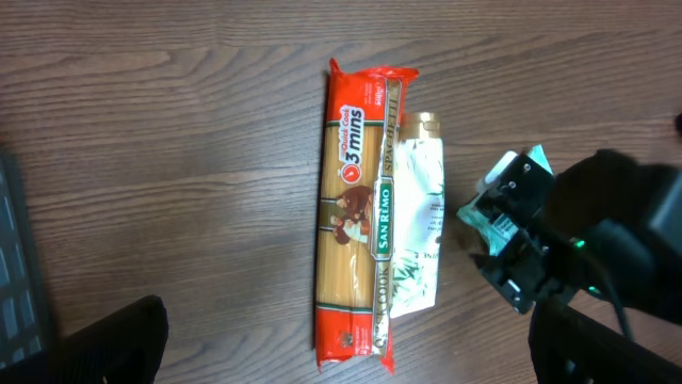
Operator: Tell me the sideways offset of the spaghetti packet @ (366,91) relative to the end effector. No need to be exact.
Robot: Right by 2 cm.
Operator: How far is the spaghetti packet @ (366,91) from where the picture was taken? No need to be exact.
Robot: 33 cm.
